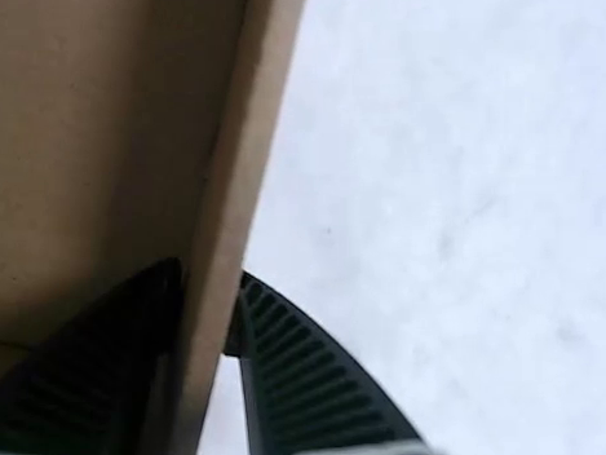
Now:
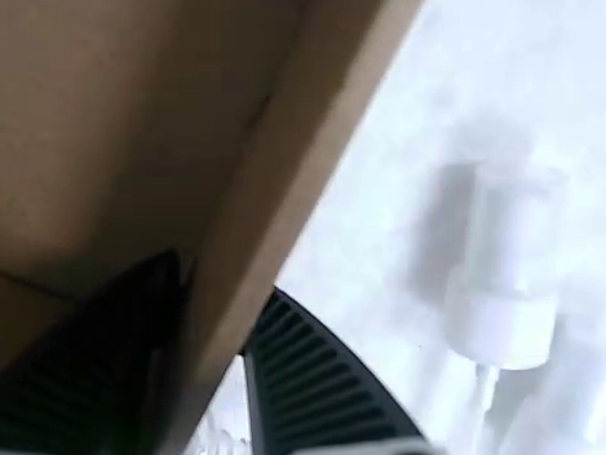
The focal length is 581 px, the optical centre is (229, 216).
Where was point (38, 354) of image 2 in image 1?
on the gripper
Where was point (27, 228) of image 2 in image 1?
out of view
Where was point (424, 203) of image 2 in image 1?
hidden
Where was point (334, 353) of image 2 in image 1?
on the gripper
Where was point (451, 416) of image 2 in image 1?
out of view
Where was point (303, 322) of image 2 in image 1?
on the gripper
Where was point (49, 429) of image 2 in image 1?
on the gripper
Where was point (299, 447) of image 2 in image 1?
on the gripper
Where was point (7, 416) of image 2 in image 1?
on the gripper
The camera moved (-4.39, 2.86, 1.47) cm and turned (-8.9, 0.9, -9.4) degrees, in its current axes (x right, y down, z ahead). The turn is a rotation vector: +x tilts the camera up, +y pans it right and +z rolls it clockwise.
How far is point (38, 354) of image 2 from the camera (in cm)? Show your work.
Same point in image 1: it moves with the camera, so can't triangulate
Depth by eye ≈ 10.1 cm
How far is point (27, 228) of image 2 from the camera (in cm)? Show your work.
Same point in image 1: out of view, so can't triangulate
Depth by eye ≈ 14.5 cm
